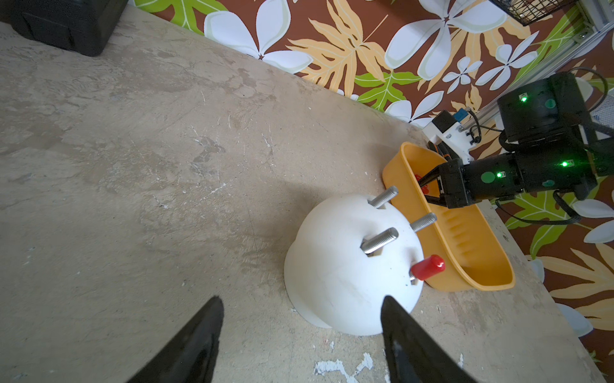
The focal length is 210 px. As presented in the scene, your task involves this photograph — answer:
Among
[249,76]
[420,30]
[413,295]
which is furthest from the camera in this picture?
[420,30]

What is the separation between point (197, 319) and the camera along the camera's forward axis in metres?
0.078

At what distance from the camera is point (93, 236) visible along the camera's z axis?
0.174 m

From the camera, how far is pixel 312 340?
21.1 centimetres

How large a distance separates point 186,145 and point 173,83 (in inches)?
4.19

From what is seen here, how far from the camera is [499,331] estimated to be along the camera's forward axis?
0.349m

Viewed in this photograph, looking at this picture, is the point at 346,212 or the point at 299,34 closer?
the point at 346,212

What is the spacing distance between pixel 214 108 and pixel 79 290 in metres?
0.237

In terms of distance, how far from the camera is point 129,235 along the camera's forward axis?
18.6 centimetres

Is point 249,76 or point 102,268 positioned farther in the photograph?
point 249,76

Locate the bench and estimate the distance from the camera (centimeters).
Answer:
[232, 206], 24.4 centimeters

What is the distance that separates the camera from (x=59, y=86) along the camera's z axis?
223mm

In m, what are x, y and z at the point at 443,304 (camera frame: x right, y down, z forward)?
(0.207, 0.162, 0.320)

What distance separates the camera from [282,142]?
0.339 meters

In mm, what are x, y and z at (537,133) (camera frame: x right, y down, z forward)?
(269, -59, 249)

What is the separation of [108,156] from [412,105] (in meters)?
0.716

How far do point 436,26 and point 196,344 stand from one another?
2.160 ft

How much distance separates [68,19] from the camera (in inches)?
8.80

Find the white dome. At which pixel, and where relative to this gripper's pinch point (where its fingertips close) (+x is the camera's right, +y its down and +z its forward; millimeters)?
(332, 272), offset (20, 7, 62)
